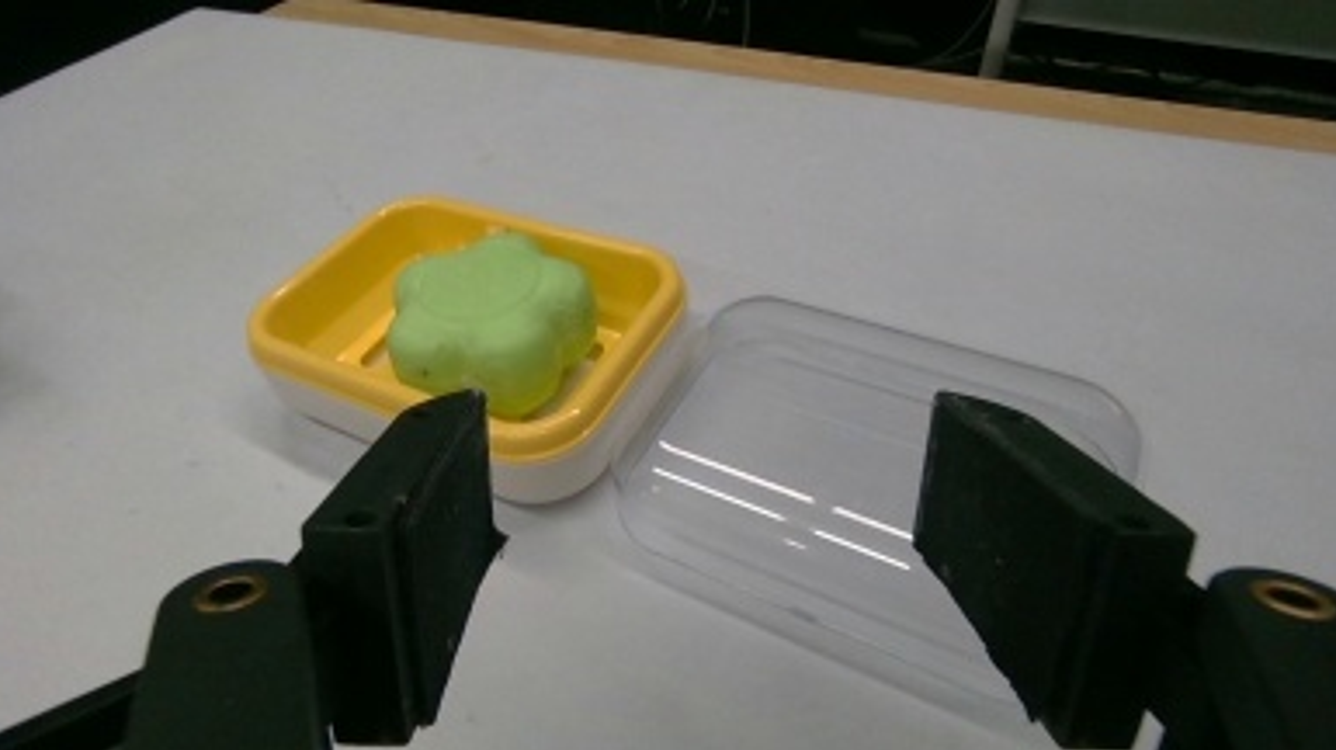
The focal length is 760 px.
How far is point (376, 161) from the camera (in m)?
0.382
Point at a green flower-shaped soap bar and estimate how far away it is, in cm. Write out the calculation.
Location: (491, 331)
Edge pixels: (396, 286), (586, 352)
Span in the image = √((586 - 396)² + (352 - 286)²) = 201 px
Physical span ≈ 6.2 cm
Depth = focal length × physical span / span in the image = 760 × 6.2 / 201 = 23.4 cm
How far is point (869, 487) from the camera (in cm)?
22.1
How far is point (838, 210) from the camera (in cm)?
31.9
